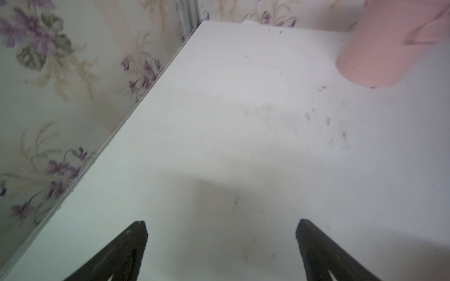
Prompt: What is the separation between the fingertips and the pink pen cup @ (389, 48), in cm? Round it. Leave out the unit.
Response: 28

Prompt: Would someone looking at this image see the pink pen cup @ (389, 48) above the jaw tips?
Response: yes

